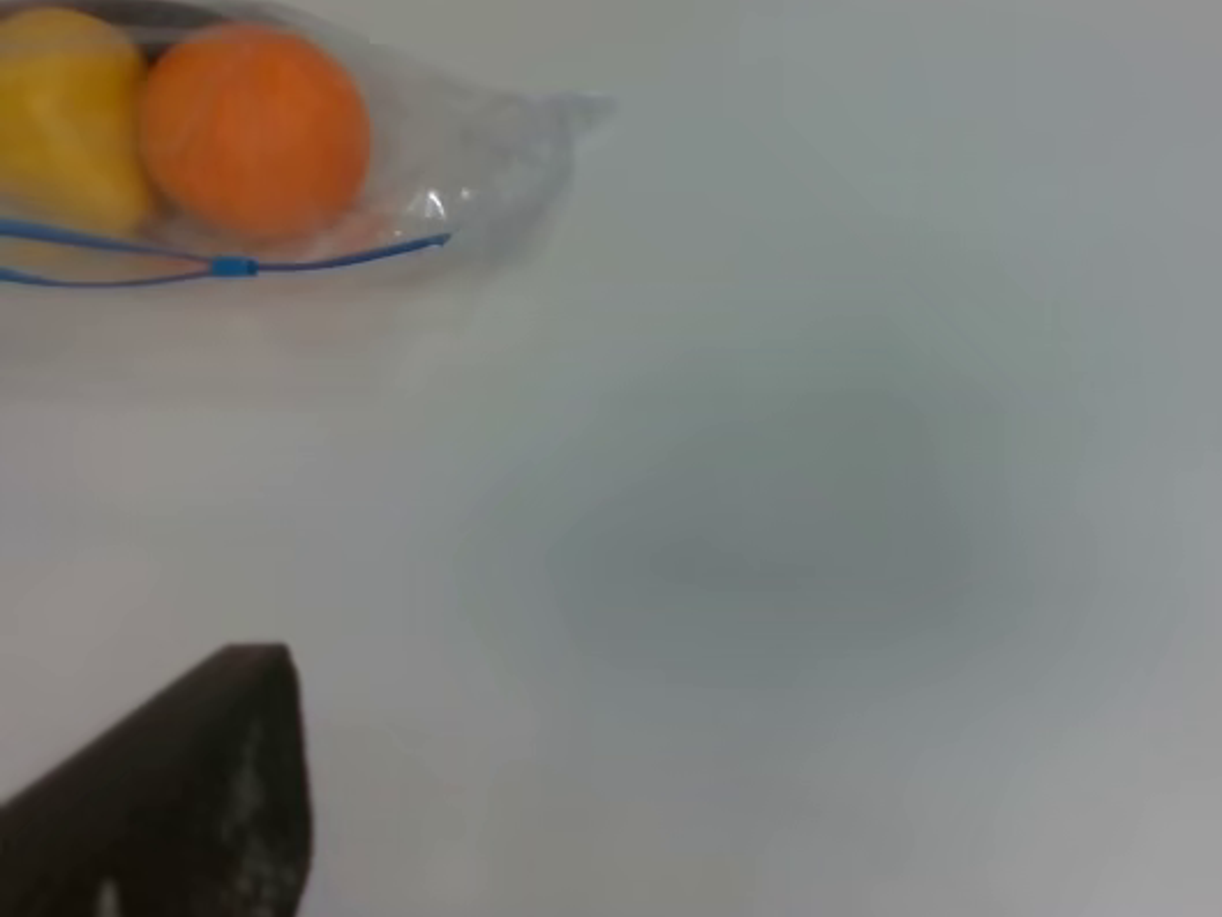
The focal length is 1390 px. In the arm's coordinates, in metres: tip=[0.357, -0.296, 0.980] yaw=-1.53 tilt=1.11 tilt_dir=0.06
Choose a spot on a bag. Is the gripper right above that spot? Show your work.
Bag: pixel (192, 135)
Going straight down, the gripper lands: below the picture
Gap right in the picture ≈ -0.197 m
Gap up in the picture ≈ 0.329 m
Picture right, in the arm's axes = (cos(yaw), sin(yaw)) = (cos(-1.53), sin(-1.53)) = (0.041, -0.999)
Picture up, in the arm's axes = (-sin(yaw), cos(yaw)) = (0.999, 0.041)
Move = gap right * picture right + gap up * picture up = -0.197 * (0.041, -0.999) + 0.329 * (0.999, 0.041) = (0.321, 0.210) m
New position = tip + move = (0.357, -0.296) + (0.321, 0.210) = (0.678, -0.086) m
Length of the move = sqrt(0.321^2 + 0.210^2) = 0.384 m
Lined up (within 0.02 m)? 0.384 >= 0.02, so no
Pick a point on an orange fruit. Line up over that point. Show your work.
Orange fruit: pixel (255, 123)
Going straight down, the gripper lands: below the picture
Gap right in the picture ≈ -0.174 m
Gap up in the picture ≈ 0.329 m
Picture right, in the arm's axes = (cos(yaw), sin(yaw)) = (cos(-1.53), sin(-1.53)) = (0.041, -0.999)
Picture up, in the arm's axes = (-sin(yaw), cos(yaw)) = (0.999, 0.041)
Move = gap right * picture right + gap up * picture up = -0.174 * (0.041, -0.999) + 0.329 * (0.999, 0.041) = (0.322, 0.187) m
New position = tip + move = (0.357, -0.296) + (0.322, 0.187) = (0.679, -0.109) m
Length of the move = sqrt(0.322^2 + 0.187^2) = 0.372 m
Lined up before the move (within 0.02 m)? 0.372 >= 0.02, so no
